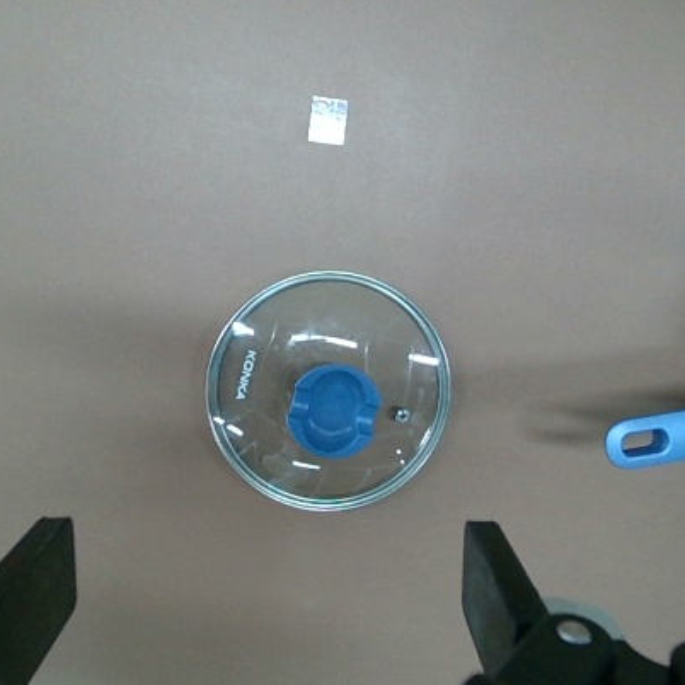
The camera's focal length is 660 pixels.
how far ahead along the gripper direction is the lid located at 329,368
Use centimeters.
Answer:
24.6 centimeters.
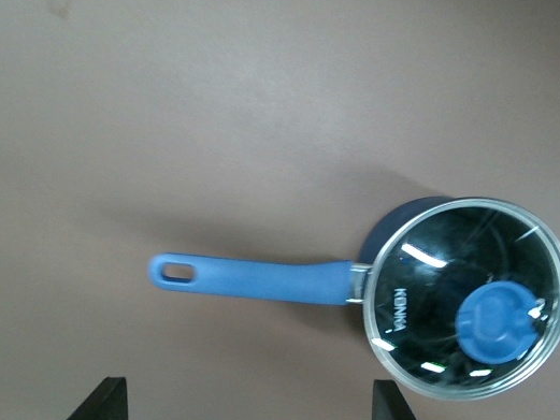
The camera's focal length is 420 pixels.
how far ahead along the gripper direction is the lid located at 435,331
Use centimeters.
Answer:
16.9 centimeters.
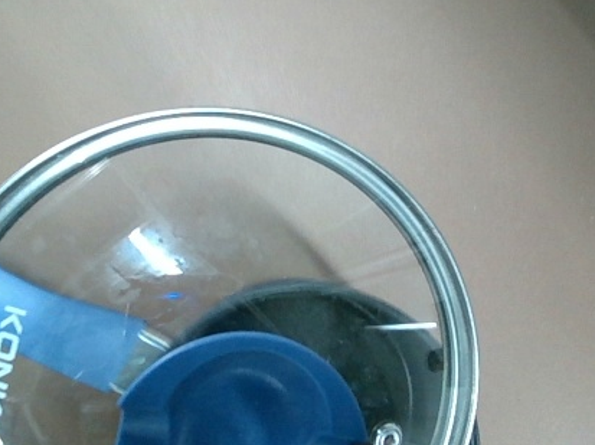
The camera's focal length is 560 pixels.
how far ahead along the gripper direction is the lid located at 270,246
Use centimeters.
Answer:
18.0 centimeters.
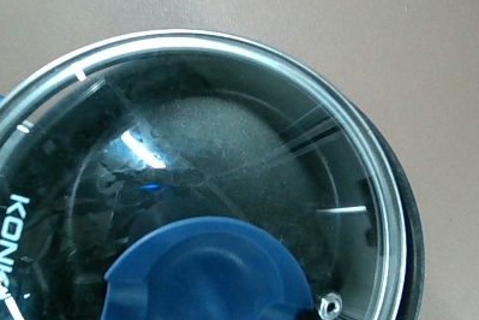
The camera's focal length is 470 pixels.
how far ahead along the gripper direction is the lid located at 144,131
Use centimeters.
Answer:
2.0 centimeters.
